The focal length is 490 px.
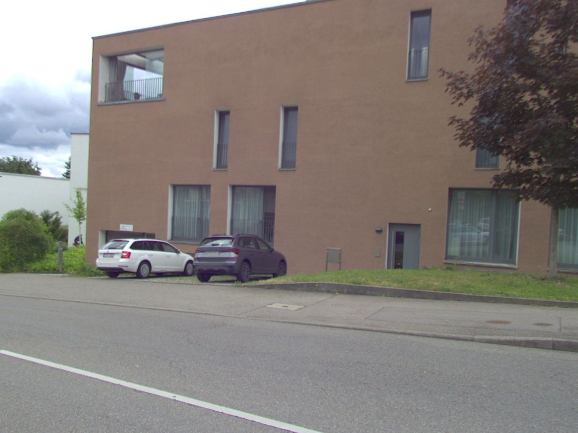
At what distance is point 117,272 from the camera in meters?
16.3

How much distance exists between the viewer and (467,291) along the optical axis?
1137cm

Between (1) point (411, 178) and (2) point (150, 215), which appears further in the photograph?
(2) point (150, 215)

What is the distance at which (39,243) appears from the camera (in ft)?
70.1

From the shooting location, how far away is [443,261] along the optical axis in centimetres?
1822

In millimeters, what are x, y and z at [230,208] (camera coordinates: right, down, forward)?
(-2602, -353, 21203)

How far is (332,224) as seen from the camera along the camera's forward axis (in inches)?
770

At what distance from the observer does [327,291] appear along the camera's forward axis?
1235 centimetres

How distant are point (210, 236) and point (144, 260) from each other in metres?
4.63

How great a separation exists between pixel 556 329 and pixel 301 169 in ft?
41.9

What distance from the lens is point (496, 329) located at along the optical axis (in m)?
8.60

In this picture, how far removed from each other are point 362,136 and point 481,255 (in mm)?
5970

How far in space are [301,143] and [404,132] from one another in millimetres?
3955

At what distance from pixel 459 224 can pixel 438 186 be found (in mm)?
1584

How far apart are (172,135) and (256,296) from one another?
1160cm

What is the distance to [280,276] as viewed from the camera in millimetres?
17398

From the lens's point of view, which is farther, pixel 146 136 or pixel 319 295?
pixel 146 136

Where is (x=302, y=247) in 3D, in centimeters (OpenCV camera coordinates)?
(50, 122, 1992)

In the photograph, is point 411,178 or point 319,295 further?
point 411,178

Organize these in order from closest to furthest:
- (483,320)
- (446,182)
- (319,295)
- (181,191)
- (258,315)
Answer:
(483,320) < (258,315) < (319,295) < (446,182) < (181,191)

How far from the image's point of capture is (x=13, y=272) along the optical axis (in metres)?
20.5

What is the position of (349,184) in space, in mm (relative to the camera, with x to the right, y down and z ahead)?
(2301, -1217, 19386)

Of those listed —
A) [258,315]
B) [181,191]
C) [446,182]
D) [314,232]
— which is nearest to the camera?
[258,315]
